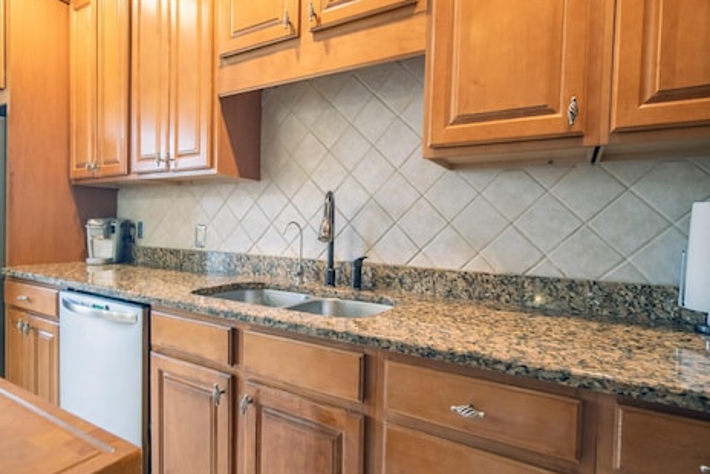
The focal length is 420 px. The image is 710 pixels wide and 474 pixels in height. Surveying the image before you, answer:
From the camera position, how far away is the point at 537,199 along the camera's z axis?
4.94 feet

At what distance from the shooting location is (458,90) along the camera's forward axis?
1.28 metres

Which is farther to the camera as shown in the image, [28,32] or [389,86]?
[28,32]

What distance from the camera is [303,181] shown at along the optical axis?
197cm

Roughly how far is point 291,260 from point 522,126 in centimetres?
117

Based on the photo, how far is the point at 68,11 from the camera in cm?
240

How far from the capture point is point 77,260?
2527 millimetres

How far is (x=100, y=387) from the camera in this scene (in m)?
1.68

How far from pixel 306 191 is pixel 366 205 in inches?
12.7

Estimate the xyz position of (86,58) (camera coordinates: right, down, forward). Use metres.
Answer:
(-1.52, -1.01, 2.31)

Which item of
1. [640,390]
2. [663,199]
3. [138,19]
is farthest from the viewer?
[138,19]

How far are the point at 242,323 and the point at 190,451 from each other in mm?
550

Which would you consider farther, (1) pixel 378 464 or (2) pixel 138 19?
(2) pixel 138 19

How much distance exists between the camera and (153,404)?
5.07 feet

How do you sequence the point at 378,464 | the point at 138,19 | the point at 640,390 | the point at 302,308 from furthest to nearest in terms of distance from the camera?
the point at 138,19 > the point at 302,308 > the point at 378,464 > the point at 640,390

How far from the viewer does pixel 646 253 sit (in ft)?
4.47

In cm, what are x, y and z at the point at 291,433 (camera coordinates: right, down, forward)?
(-19, 59, 124)

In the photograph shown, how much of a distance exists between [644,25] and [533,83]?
0.26 meters

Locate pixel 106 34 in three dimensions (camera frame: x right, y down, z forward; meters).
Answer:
(-1.35, -1.09, 2.21)

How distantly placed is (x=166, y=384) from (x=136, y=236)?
4.46ft

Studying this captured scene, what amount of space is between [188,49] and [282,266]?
108 centimetres

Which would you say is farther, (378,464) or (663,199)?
(663,199)

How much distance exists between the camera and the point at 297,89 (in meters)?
1.99
